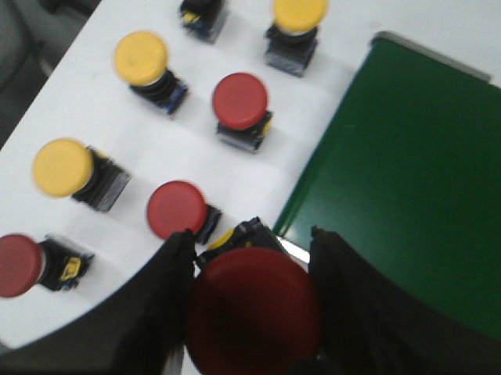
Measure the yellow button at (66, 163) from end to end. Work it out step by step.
Physical size: about 3.8 cm
Edge pixels: (40, 189), (84, 146)
Size in the image = sqrt((84 - 40)^2 + (189 - 146)^2) = 62 px
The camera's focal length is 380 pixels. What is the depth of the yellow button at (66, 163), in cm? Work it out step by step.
Depth = focal length * physical size / size in the image = 380 * 3.8 / 62 = 23.3 cm
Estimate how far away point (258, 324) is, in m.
0.103
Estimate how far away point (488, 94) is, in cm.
25.2
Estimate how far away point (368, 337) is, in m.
0.078
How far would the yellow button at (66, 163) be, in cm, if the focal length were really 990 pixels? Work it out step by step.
Depth = focal length * physical size / size in the image = 990 * 3.8 / 62 = 60.7 cm
